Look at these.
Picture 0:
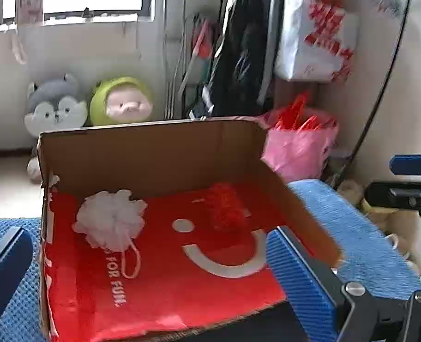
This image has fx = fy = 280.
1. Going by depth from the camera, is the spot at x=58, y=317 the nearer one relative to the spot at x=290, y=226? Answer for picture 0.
yes
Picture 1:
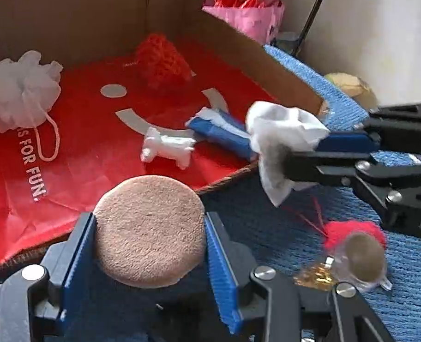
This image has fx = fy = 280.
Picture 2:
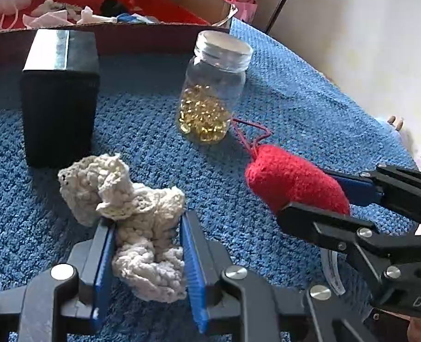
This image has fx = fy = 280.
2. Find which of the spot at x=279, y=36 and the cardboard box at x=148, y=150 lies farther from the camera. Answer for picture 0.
the spot at x=279, y=36
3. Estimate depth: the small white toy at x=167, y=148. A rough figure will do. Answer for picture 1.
25cm
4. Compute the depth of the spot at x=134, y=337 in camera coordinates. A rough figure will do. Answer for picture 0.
25cm
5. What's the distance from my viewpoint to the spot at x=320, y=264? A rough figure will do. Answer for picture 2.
17cm
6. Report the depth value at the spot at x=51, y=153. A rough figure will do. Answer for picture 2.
15cm
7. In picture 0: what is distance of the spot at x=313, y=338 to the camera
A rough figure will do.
7cm
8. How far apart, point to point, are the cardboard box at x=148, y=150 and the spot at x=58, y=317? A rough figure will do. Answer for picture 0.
27cm
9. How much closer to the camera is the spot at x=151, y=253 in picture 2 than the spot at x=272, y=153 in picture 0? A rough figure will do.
93cm
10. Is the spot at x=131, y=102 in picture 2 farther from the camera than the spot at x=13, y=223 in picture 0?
no
